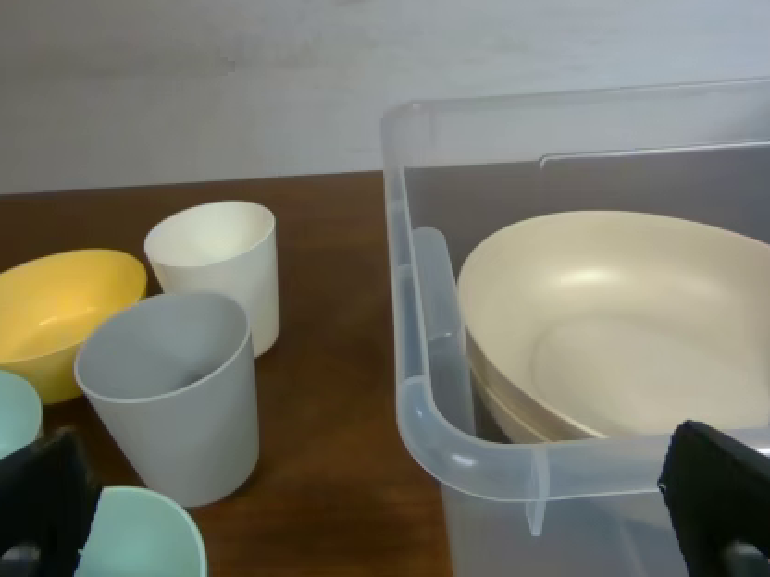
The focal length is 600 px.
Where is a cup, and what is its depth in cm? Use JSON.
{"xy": [163, 363], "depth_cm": 29.9}
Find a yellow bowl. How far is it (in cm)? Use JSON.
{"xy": [15, 328], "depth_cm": 39.7}
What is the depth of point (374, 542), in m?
0.27
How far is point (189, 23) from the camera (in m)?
0.57
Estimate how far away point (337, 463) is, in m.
0.31
